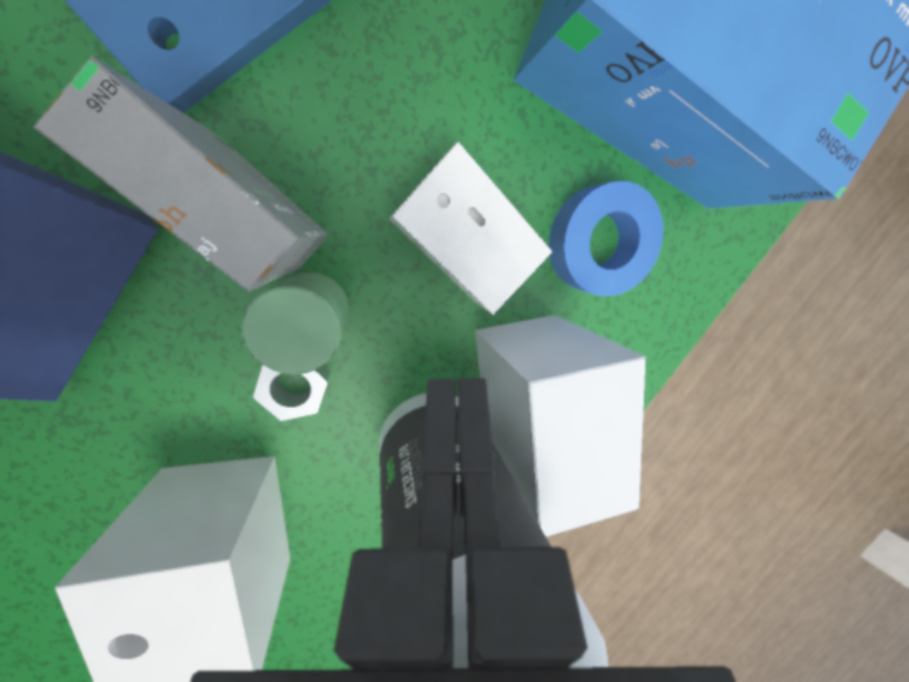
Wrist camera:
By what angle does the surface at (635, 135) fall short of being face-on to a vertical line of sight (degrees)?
90 deg
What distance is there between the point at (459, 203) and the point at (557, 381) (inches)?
3.5 inches
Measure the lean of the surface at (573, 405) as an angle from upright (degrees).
90 deg
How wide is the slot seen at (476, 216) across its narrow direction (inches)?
0.2 inches
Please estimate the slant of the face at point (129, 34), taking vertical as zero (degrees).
90 deg
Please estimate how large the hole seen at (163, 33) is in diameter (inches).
0.4 inches
